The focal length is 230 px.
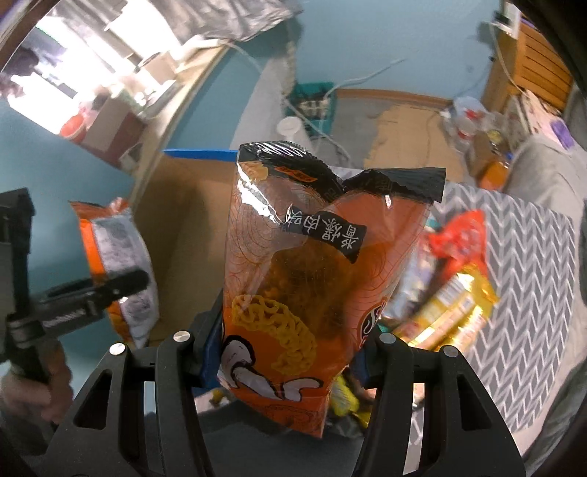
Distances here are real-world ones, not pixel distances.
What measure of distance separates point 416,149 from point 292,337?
1222mm

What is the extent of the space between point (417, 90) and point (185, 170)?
4.291 ft

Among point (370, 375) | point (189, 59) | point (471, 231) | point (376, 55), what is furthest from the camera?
point (376, 55)

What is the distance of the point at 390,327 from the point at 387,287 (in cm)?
19.0

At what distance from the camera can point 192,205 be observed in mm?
408

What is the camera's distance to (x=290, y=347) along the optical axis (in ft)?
0.239

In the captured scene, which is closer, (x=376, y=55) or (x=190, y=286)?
(x=190, y=286)

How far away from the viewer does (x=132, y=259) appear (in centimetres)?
16.8

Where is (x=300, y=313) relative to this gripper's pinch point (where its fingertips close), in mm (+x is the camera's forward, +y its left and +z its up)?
(-58, -4, 12)

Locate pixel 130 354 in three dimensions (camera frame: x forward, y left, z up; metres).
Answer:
(0.063, 0.058, -0.044)

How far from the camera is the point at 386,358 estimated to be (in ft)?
0.213

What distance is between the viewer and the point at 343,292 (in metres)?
0.068

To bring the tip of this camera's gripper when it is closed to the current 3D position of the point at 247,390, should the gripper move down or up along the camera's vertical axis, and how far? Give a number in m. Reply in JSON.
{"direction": "down", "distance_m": 0.031}

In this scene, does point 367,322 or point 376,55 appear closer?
point 367,322

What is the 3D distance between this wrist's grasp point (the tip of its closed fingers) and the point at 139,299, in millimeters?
147

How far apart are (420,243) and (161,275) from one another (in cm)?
42.3

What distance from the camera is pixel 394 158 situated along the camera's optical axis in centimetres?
99.2

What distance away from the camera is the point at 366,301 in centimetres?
6.9

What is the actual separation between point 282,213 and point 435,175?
5.7 centimetres

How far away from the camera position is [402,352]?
0.064 metres

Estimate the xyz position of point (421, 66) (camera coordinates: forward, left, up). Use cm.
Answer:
(75.0, -71.6, 89.0)

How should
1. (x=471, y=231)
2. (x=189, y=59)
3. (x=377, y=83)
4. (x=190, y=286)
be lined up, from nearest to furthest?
(x=471, y=231) < (x=190, y=286) < (x=189, y=59) < (x=377, y=83)

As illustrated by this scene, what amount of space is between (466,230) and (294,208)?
9.91 inches

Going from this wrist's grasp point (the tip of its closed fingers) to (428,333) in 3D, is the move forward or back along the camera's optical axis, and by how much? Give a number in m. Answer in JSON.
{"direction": "forward", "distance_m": 0.052}

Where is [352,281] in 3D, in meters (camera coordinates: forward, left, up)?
(0.068, -0.021, -0.014)

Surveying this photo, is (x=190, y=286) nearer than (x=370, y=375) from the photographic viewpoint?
No

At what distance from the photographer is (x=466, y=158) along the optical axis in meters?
0.830
